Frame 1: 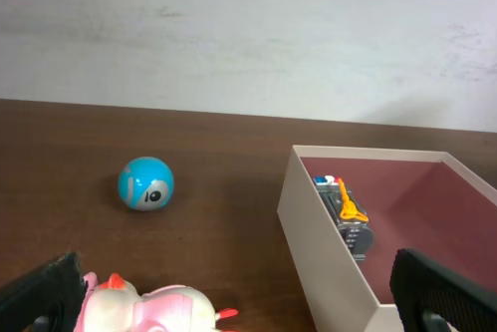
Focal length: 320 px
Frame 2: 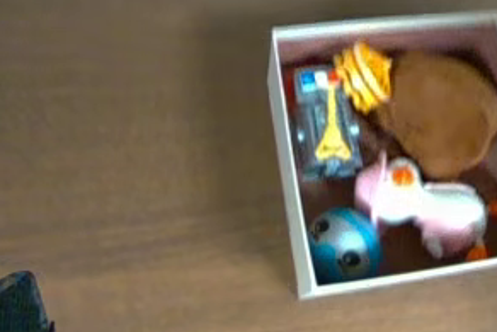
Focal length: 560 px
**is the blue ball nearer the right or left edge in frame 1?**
left

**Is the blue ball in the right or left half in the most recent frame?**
right

